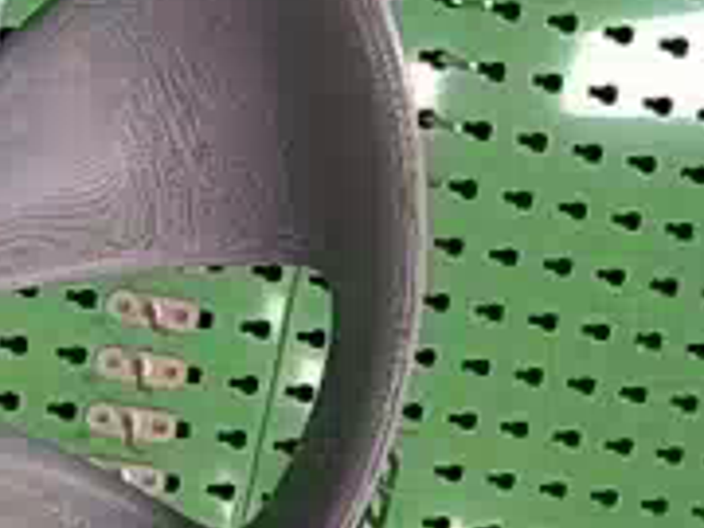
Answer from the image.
Distance of the spot at [651, 5] from the lens? Measure in m. 0.766 meters
Estimate the distance from the camera to the spot at [408, 518]. Measure in m. 0.790 meters
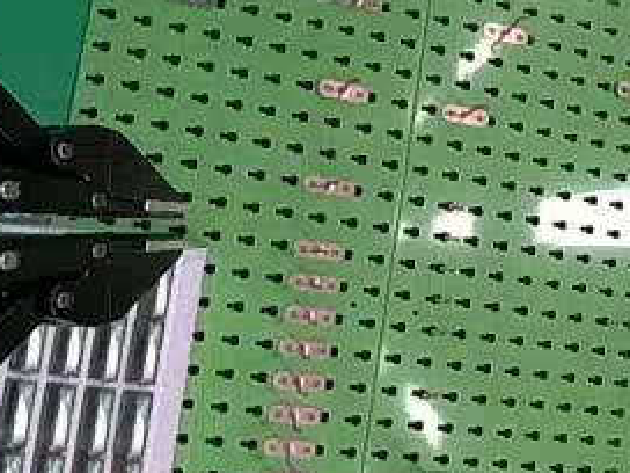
Distance of the spot at [434, 98] from the lens? Measure in m. 0.783 meters
Estimate the distance from the camera to the spot at [598, 260]. Measure in m. 0.790 meters
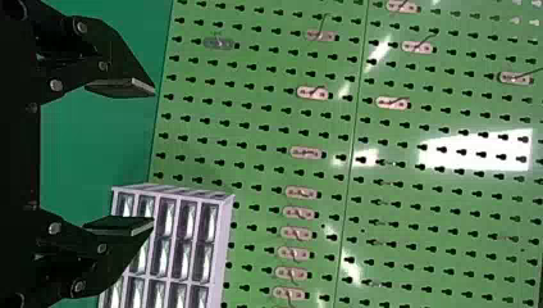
Distance of the spot at [281, 39] from the lens? Measure in m. 0.701 meters
Estimate the distance from the camera to the spot at [201, 67]. Measure in m. 0.700 meters
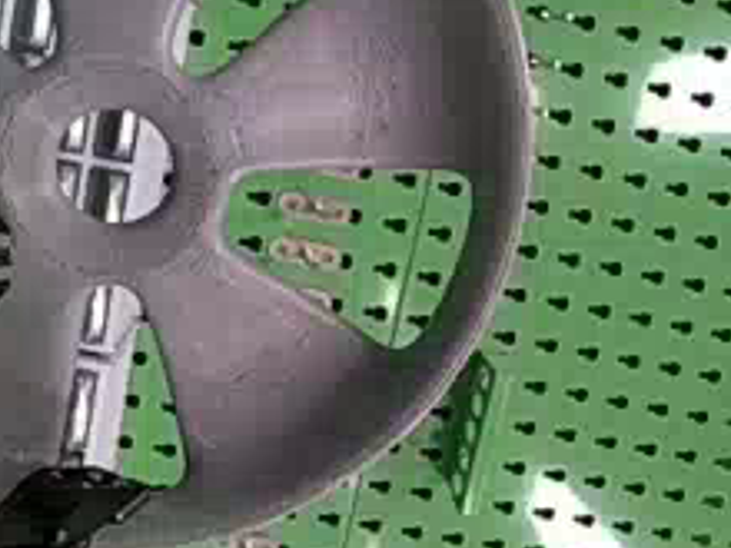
Distance of the spot at [616, 24] from the lens? Measure in m. 0.779 meters
Estimate the distance from the camera to the spot at [656, 88]. Measure in m. 0.811 meters
